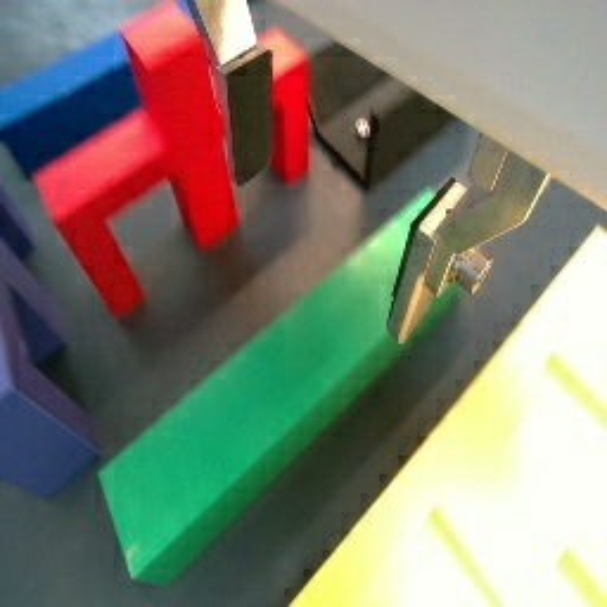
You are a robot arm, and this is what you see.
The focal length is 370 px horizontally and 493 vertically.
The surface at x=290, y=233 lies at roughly 25.3 cm from the camera.
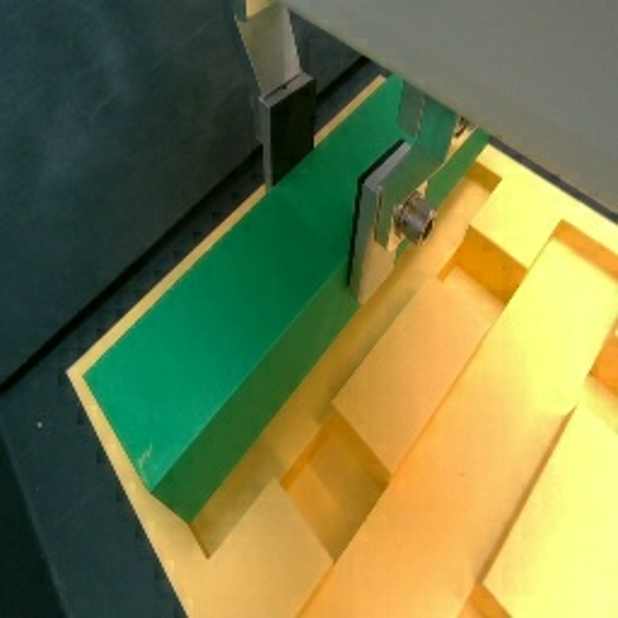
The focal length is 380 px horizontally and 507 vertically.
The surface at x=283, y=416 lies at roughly 17.1 cm from the camera.
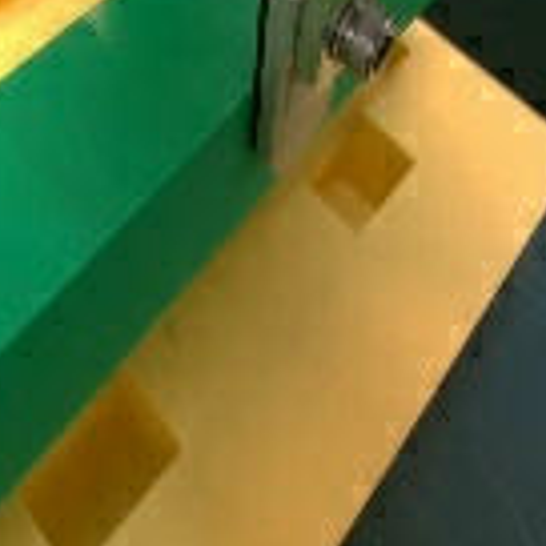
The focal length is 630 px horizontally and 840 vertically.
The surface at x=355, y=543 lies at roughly 20.4 cm from the camera.
